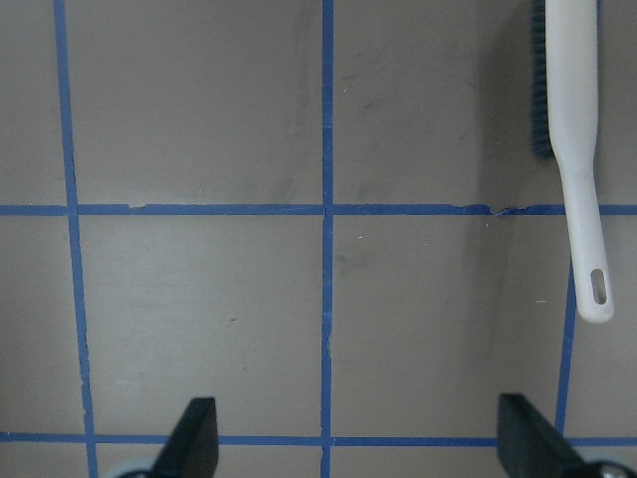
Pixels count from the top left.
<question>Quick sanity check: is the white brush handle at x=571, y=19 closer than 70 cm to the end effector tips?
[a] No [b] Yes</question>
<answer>[b] Yes</answer>
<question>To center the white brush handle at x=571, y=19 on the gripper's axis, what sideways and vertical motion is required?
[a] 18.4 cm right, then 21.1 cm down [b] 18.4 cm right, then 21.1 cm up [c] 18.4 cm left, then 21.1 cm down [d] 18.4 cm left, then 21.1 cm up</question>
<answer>[b] 18.4 cm right, then 21.1 cm up</answer>
